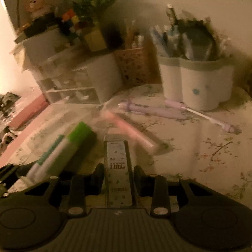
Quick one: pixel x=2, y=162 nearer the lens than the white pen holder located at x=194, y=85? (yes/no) No
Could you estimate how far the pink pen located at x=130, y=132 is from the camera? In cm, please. About 22.9 cm from the camera.
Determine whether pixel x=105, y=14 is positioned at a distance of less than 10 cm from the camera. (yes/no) No
